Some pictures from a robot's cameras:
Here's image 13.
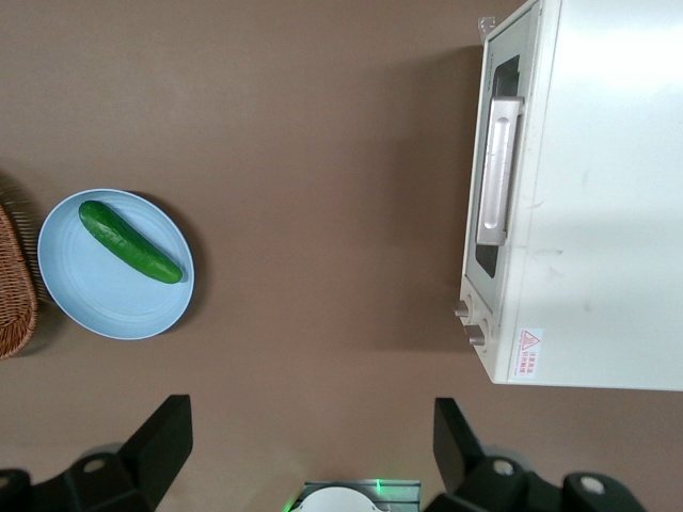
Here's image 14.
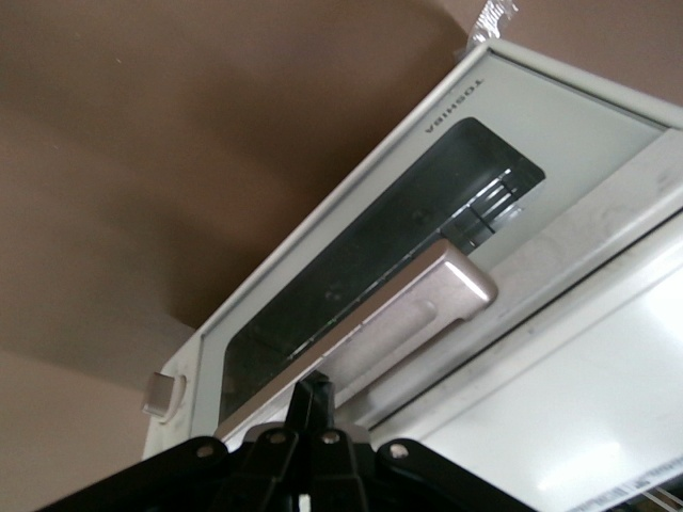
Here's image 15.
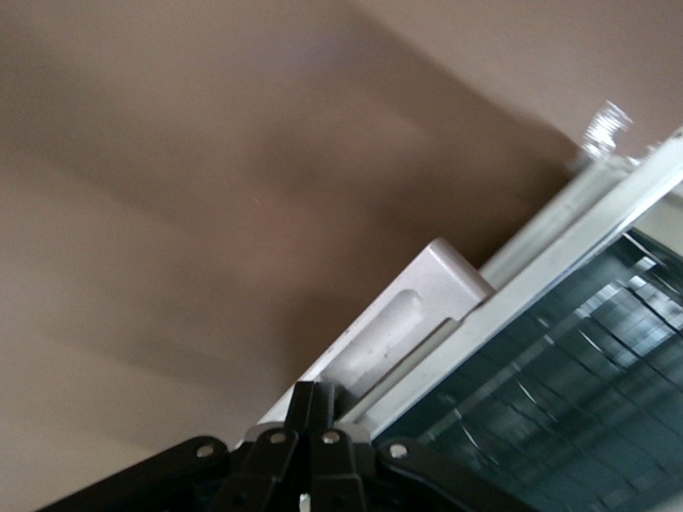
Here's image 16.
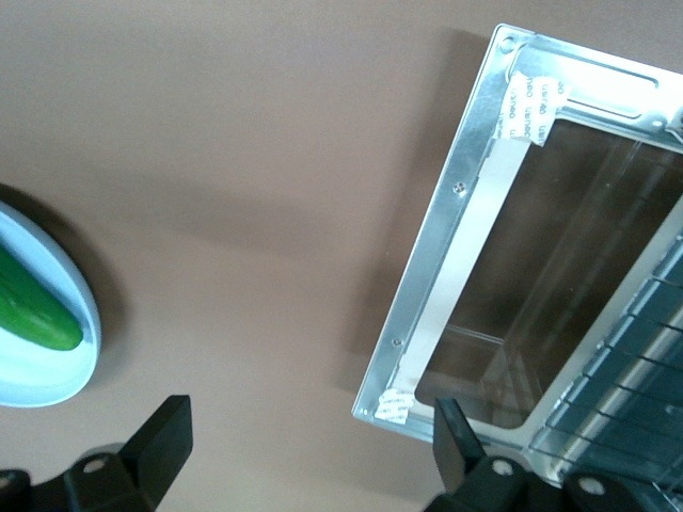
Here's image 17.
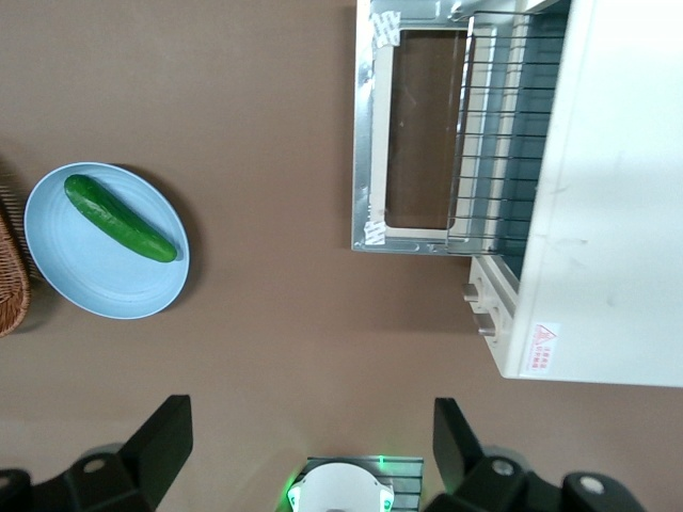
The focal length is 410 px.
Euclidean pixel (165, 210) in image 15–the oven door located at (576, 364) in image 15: 27.9 centimeters.
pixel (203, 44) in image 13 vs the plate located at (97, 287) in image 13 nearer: Pixel (203, 44) in image 13.
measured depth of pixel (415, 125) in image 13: 54.2 centimeters.
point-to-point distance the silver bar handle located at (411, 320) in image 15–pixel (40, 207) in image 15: 24.7 centimeters.
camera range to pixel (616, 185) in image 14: 13.6 centimeters.
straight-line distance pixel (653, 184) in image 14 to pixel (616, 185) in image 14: 1.1 centimeters.
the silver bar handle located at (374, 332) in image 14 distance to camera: 14.5 centimeters.
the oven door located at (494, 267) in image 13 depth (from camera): 42.0 centimeters.
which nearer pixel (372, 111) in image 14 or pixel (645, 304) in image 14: Pixel (645, 304) in image 14.
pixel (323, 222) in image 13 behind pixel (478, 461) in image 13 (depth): 47.9 centimeters.
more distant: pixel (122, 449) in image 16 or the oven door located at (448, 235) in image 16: The oven door located at (448, 235) in image 16.
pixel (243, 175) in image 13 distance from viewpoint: 56.5 centimeters.
